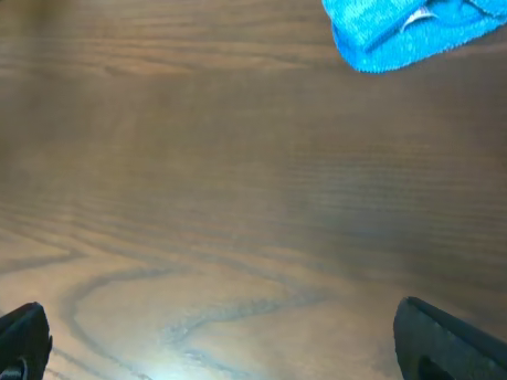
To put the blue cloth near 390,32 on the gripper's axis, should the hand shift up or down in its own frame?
up

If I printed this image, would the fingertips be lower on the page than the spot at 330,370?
no

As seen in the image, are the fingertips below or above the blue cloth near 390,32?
below

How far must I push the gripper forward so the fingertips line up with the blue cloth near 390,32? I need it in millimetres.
214 millimetres

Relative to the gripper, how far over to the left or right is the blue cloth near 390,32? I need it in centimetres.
12.7 centimetres to the right

